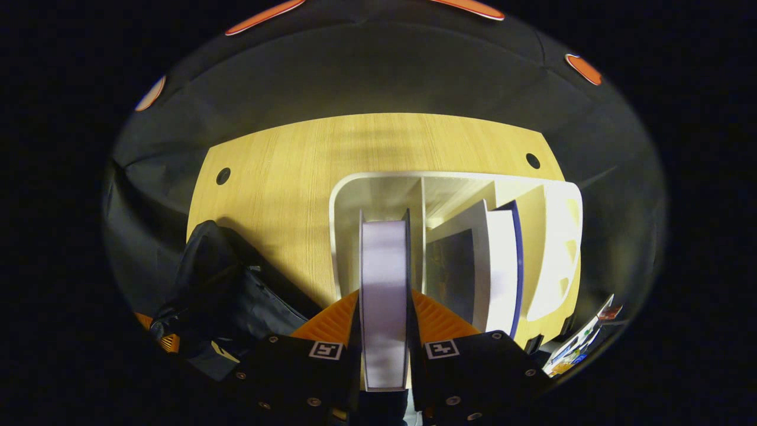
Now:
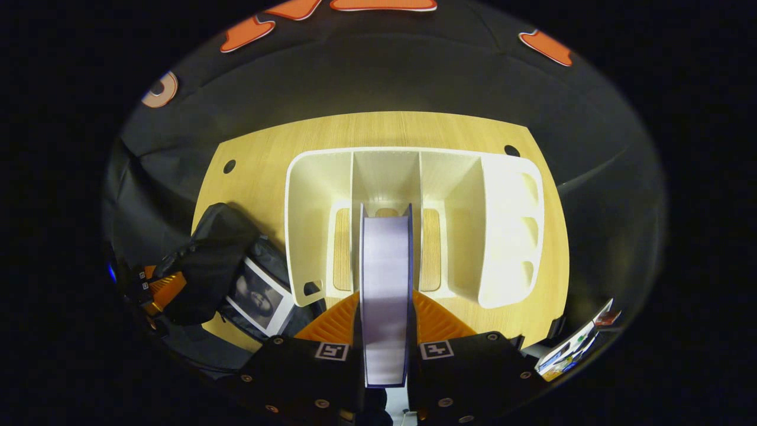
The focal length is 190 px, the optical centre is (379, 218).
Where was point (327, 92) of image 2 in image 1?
[346, 88]
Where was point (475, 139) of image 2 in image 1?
[499, 146]
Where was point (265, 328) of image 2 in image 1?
hidden
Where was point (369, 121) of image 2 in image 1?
[389, 124]
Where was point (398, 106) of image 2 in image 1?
[421, 109]
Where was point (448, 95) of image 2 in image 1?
[477, 100]
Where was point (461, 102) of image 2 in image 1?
[487, 107]
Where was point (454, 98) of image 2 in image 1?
[482, 104]
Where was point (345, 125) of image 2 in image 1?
[362, 127]
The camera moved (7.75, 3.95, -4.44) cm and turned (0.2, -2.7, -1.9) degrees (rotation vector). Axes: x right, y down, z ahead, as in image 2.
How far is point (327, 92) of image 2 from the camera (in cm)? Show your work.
Same point in image 1: (346, 88)
Lens distortion: too large to triangulate
Estimated depth ~ 33.6 cm
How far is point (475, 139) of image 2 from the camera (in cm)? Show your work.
Same point in image 1: (499, 146)
Lens distortion: too large to triangulate
Estimated depth ~ 41.0 cm
